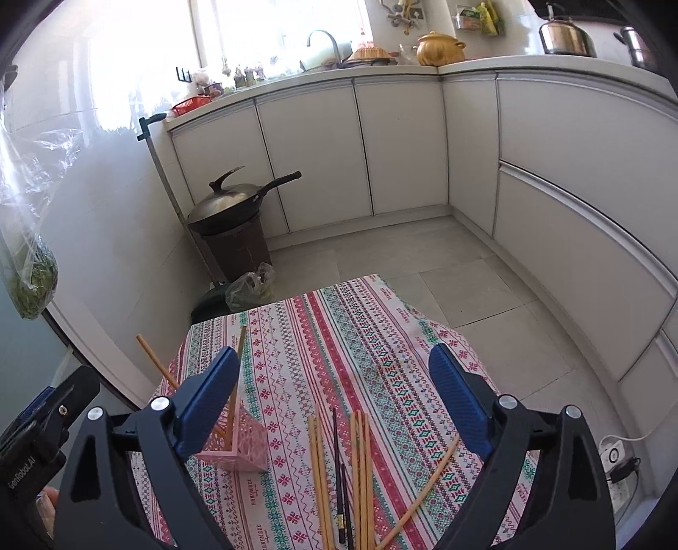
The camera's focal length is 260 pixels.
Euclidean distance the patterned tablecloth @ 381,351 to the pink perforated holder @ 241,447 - 10 inches.
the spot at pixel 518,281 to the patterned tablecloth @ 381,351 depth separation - 16 inches.
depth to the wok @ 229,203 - 32 inches.
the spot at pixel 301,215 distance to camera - 46 inches.
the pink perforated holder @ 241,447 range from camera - 9 inches.
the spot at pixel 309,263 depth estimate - 45 inches.
